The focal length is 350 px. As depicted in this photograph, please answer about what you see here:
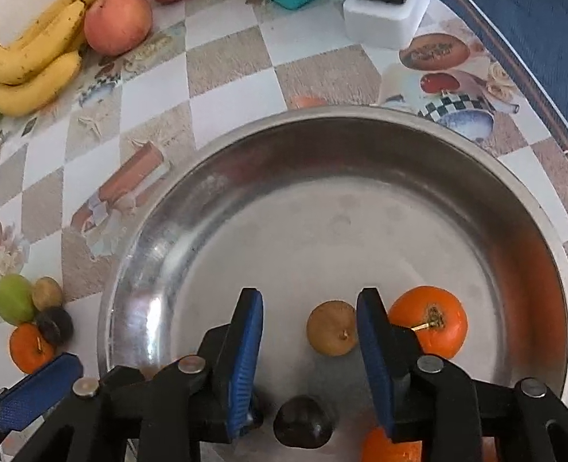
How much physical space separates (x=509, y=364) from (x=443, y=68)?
0.613ft

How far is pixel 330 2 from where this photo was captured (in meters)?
0.248

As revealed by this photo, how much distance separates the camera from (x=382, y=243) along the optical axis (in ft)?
0.579

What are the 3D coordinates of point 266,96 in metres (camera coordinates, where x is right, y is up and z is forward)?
(-0.013, 0.090, 0.226)

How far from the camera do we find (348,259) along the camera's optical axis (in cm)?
17.9

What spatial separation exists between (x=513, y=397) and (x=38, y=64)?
43.9 centimetres

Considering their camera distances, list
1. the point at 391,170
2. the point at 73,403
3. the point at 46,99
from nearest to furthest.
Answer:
the point at 73,403 < the point at 391,170 < the point at 46,99

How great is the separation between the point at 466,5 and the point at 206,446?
35.8 centimetres

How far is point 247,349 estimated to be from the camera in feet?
0.311

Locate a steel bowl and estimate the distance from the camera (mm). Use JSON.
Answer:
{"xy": [366, 158], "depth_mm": 180}

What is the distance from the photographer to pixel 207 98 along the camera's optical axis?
24.0 centimetres

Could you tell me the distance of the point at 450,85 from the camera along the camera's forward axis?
0.638 feet

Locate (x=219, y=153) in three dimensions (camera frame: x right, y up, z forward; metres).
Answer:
(-0.035, 0.041, 0.182)

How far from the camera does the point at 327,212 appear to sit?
0.189 meters

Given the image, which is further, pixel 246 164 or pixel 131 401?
pixel 246 164

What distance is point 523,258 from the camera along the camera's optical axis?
136mm

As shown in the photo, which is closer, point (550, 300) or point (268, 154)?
point (550, 300)

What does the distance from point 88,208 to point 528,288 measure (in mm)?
287
